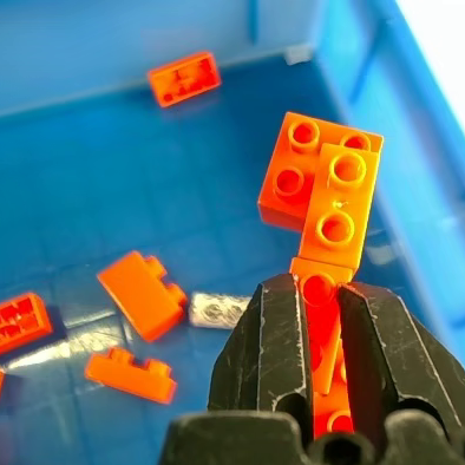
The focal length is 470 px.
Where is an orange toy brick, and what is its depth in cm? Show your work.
Position in the image: (182, 79)
Edges: (152, 91), (216, 66)
Apparent span = √((216 − 152)² + (91 − 66)²) = 69 px
Actual span ≈ 3.3 cm
Depth = focal length × actual span / apparent span = 470 × 3.3 / 69 = 22.5 cm
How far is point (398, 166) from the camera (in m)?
0.189
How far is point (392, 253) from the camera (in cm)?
20.5
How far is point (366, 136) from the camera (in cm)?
13.6
